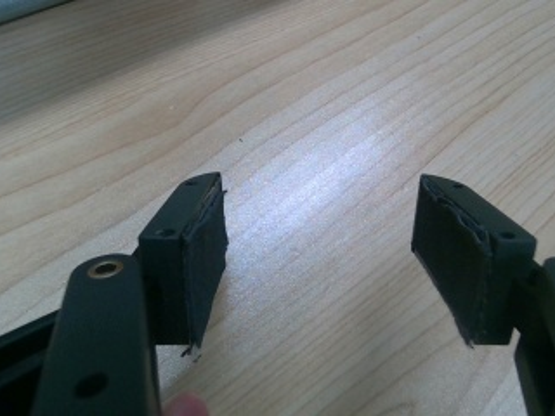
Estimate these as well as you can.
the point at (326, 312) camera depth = 11.9 cm
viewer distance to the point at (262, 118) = 14.7 cm
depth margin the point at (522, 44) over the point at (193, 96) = 3.6 cm
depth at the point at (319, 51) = 16.6 cm
